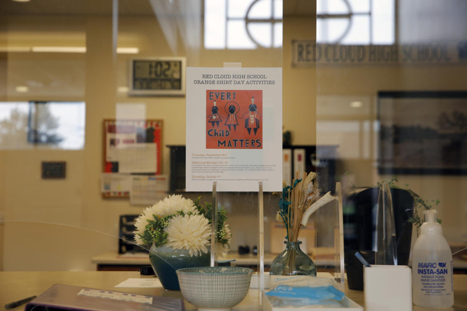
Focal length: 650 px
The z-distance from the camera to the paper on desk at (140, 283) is 182 cm.
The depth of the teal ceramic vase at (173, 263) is 166 cm.
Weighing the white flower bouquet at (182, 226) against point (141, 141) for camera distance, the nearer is the white flower bouquet at (182, 226).
